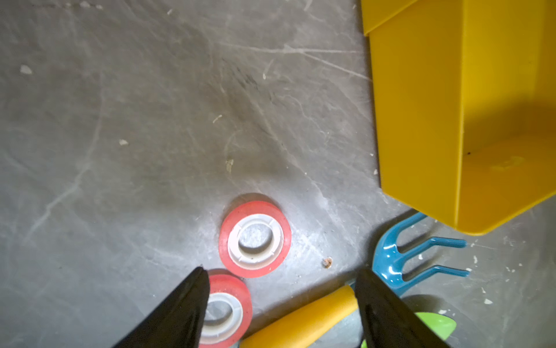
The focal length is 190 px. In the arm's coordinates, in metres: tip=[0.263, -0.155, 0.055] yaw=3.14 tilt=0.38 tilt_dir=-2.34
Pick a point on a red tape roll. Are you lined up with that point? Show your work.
Red tape roll: at (248, 265)
Going straight down, the gripper lands at: (260, 227)
Error right in the picture ≈ -0.010 m
Error up in the picture ≈ -0.026 m
Picture right, in the arm's axes = (cos(yaw), sin(yaw)) = (cos(3.14), sin(3.14)) = (-1.000, 0.002)
Picture up, in the arm's axes = (-sin(yaw), cos(yaw)) = (-0.002, -1.000)
Move = error right * picture right + error up * picture up = -0.010 * (-1.000, 0.002) + (-0.026) * (-0.002, -1.000) = (0.010, 0.026) m
Target = tip + move = (0.263, -0.155) + (0.010, 0.026) = (0.273, -0.129) m
Length of the move = sqrt(0.010^2 + 0.026^2) = 0.028 m
Lined up (within 0.02 m)? 0.028 >= 0.02, so no
